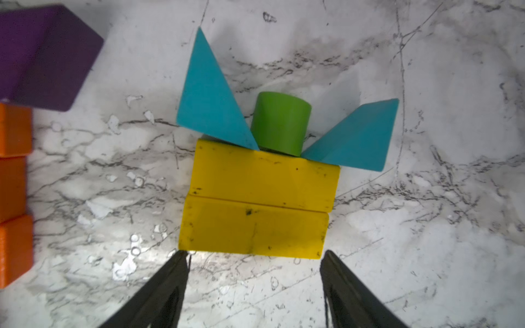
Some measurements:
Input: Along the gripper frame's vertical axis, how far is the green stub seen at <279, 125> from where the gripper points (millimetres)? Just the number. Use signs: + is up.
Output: 57
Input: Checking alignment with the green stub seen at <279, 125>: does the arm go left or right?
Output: right
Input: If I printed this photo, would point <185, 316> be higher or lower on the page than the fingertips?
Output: lower
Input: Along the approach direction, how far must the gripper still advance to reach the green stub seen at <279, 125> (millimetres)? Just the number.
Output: 40
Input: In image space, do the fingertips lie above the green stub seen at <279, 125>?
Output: no
